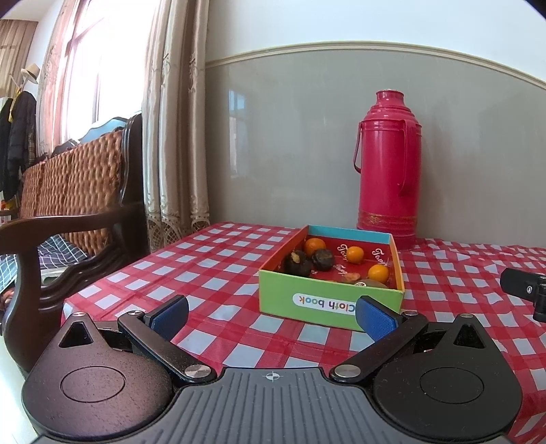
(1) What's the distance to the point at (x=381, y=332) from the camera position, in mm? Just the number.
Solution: 107
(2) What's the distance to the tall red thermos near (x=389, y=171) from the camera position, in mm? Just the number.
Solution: 470
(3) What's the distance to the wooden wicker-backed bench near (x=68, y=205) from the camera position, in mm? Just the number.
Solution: 859
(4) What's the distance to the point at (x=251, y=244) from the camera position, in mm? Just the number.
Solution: 553
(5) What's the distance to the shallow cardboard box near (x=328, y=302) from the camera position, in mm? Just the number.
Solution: 262
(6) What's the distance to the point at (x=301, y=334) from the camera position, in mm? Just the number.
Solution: 260
